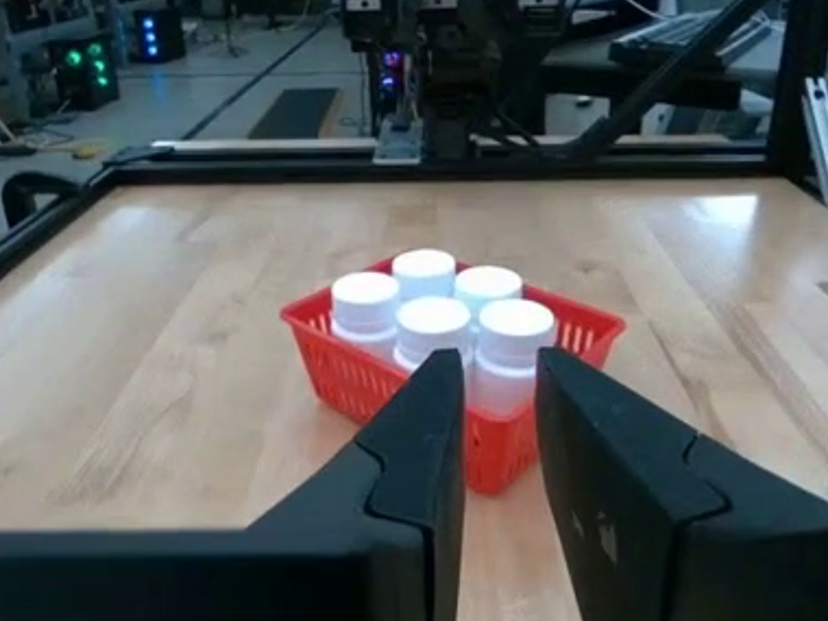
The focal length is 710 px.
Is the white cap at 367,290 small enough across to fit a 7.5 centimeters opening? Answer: yes
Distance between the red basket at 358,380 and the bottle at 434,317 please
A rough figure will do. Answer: 5 centimeters
